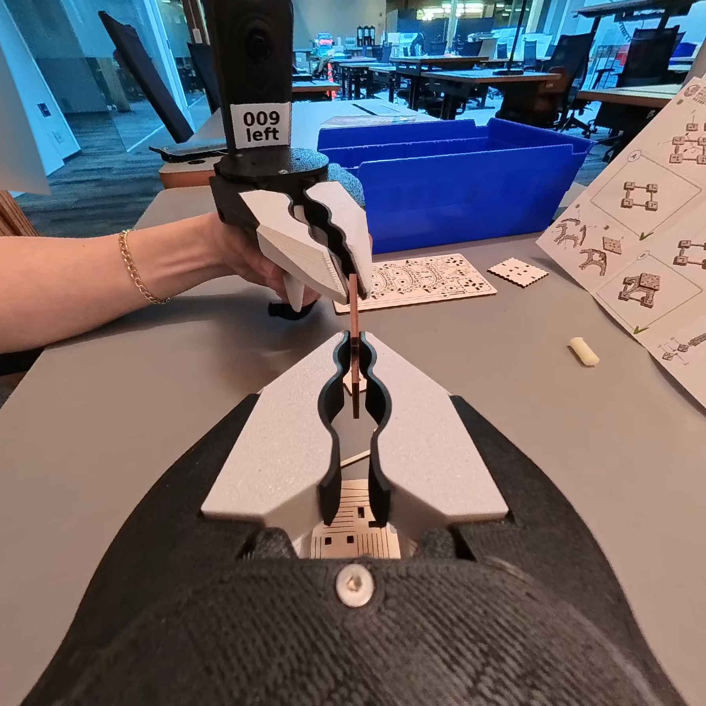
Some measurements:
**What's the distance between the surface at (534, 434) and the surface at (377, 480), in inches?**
7.0 in

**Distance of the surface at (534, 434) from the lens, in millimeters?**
206 mm

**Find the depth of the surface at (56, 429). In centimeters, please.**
21.6 cm

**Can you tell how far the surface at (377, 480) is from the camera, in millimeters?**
70 mm

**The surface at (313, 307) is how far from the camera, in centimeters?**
31.7 cm

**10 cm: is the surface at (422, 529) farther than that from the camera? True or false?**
false

